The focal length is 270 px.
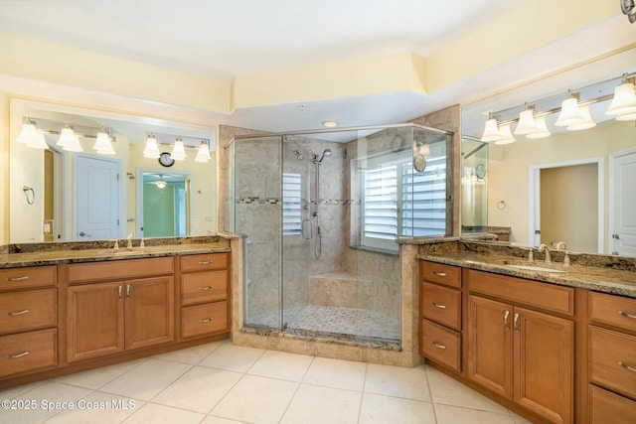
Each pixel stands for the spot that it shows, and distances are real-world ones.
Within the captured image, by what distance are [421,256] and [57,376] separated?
294 cm

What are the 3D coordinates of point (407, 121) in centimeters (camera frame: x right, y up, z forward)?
(98, 98, 298)

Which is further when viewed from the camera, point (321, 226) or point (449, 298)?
point (321, 226)

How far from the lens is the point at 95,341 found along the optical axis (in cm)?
212

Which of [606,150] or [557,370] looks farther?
[606,150]

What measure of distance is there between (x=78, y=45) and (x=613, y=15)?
11.4 ft

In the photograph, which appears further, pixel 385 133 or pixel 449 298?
pixel 385 133

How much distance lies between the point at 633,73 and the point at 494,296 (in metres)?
1.55

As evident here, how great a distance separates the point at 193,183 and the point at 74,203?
39.9 inches

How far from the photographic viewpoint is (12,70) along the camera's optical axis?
1976mm

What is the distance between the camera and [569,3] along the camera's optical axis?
153cm

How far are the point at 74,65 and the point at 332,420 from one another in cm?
317

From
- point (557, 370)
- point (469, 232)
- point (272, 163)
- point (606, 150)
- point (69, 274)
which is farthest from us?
point (272, 163)

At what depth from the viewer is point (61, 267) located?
79.6 inches

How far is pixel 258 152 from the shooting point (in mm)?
2906

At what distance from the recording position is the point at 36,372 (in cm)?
196

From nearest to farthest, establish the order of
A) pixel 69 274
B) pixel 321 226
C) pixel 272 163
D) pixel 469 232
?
pixel 69 274 < pixel 469 232 < pixel 272 163 < pixel 321 226

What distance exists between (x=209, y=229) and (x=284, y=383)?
1.76 meters

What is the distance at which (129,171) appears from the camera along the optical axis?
8.88ft

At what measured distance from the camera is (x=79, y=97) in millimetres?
2346

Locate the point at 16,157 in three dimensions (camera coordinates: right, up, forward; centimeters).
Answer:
(-250, 45, 227)

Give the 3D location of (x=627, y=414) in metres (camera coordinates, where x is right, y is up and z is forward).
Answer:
(1.38, -0.91, 1.22)

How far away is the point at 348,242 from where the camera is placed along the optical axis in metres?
3.83
